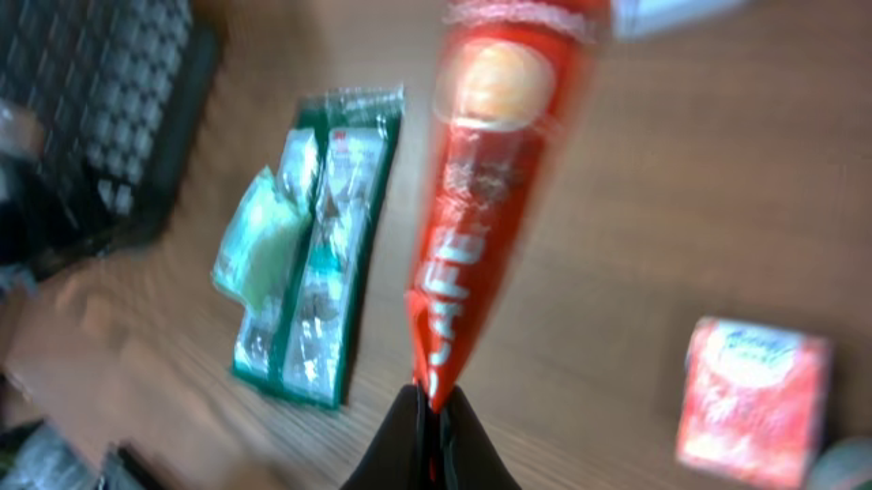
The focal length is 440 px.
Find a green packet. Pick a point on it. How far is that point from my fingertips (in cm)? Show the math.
Where the fingertips would meet: at (430, 406), depth: about 9.5 cm
Green packet: at (294, 332), depth: about 39.5 cm
Forward = object depth - fingertip depth = 39.5 - 9.5 = 30.0 cm
Right of the fingertips: about -12.2 cm
Down from the fingertips: about 4.4 cm
Distance = sqrt(forward^2 + right^2 + down^2) = sqrt(30.0^2 + (-12.2)^2 + 4.4^2) = 32.7 cm
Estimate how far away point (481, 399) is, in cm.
31.4
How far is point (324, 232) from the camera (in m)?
0.397
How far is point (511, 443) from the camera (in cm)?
29.9
